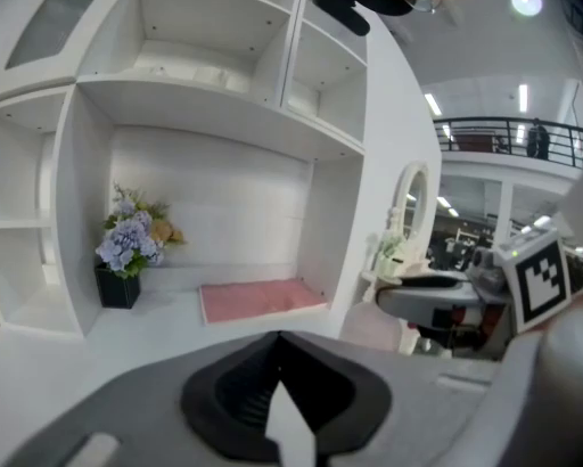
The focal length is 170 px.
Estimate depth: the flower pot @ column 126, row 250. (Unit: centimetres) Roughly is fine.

around 25 centimetres

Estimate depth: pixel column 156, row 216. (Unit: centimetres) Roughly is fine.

around 41 centimetres

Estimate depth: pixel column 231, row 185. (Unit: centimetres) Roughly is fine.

around 54 centimetres

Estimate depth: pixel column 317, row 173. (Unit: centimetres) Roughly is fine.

around 67 centimetres

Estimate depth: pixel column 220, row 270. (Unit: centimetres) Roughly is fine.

around 56 centimetres

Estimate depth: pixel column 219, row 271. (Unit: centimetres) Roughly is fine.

around 55 centimetres

